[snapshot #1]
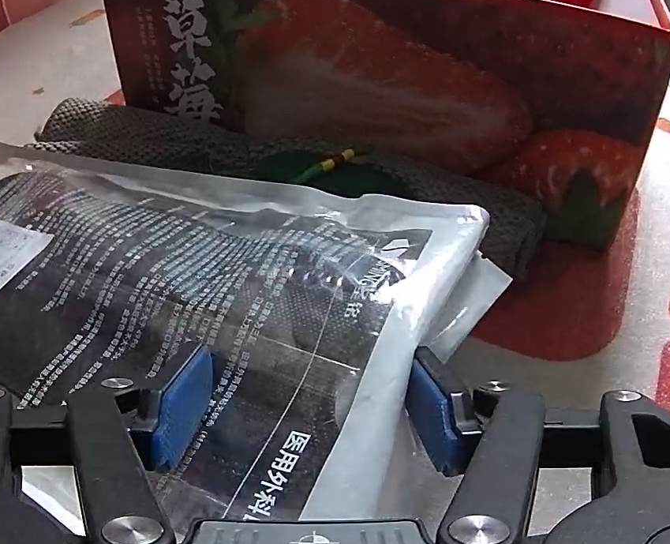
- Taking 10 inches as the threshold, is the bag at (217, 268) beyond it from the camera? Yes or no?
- no
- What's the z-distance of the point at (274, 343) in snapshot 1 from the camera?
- The point at (274, 343) in snapshot 1 sits about 5.9 inches away.
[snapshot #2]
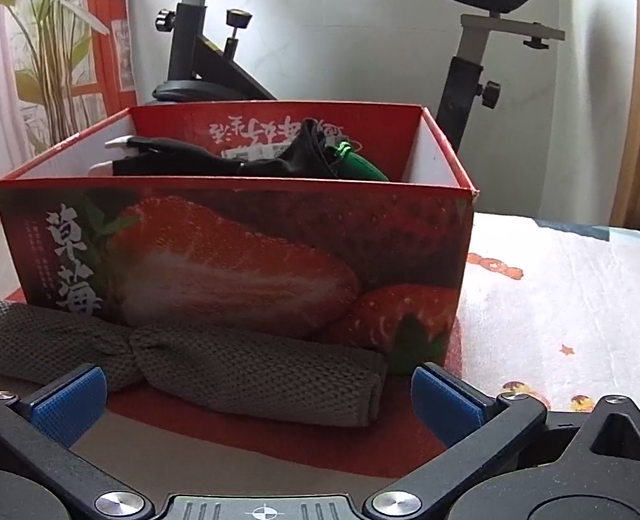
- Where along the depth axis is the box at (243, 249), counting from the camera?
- It's roughly 10.4 inches from the lens.
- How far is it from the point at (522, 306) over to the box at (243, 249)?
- Around 9.5 inches.
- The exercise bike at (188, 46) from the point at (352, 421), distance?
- roughly 36.6 inches
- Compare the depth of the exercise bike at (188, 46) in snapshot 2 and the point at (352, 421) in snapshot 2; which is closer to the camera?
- Looks like the point at (352, 421) in snapshot 2.
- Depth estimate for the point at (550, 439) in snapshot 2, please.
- I'd say 3.2 inches.
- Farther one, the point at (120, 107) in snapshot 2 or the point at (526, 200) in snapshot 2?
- The point at (526, 200) in snapshot 2 lies farther out.
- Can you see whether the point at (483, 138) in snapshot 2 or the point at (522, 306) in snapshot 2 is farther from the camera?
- The more distant is the point at (483, 138) in snapshot 2.
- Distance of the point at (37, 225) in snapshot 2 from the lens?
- Roughly 10.7 inches from the viewpoint.
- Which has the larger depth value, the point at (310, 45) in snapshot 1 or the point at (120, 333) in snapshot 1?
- the point at (310, 45) in snapshot 1
